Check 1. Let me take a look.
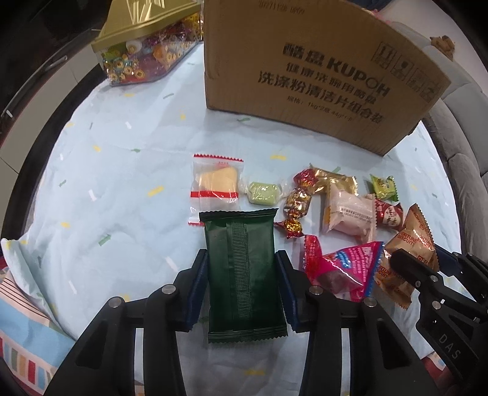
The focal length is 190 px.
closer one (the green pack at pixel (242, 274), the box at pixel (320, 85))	The green pack.
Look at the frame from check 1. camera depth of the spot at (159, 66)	21.1 cm.
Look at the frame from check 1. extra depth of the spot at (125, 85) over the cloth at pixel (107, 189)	6.9 cm.
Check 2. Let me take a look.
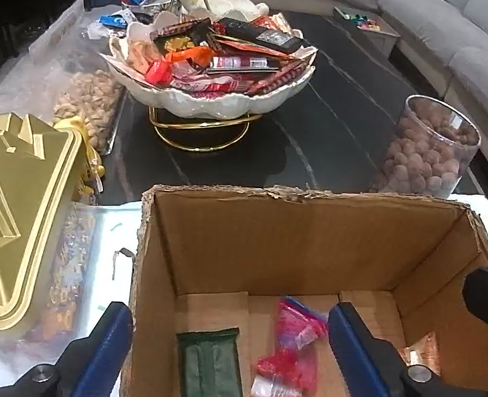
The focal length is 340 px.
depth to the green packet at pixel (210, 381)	23.7 cm.
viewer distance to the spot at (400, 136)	33.5 cm.
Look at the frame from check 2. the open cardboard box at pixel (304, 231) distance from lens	22.8 cm.
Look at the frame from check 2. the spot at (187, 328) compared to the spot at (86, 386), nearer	The spot at (86, 386).
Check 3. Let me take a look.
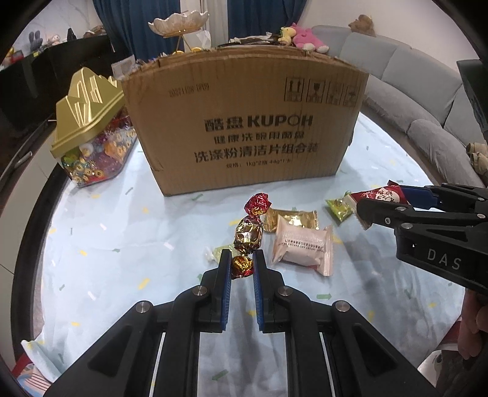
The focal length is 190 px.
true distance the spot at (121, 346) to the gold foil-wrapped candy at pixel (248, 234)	9.6 cm.
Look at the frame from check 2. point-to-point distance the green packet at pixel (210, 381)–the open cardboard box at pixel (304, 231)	14.1 cm.
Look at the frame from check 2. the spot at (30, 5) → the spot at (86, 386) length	200.2 cm.
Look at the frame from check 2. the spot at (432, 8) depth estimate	125.2 cm.
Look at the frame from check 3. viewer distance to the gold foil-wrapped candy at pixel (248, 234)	12.0 cm.
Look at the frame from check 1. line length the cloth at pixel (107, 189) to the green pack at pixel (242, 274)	14.9 cm.
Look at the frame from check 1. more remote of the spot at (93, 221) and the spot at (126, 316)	The spot at (93, 221).
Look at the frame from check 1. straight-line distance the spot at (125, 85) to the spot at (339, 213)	34.1 cm.
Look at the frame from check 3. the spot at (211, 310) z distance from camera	6.7 cm.
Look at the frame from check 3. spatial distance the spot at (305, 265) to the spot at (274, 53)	28.9 cm.
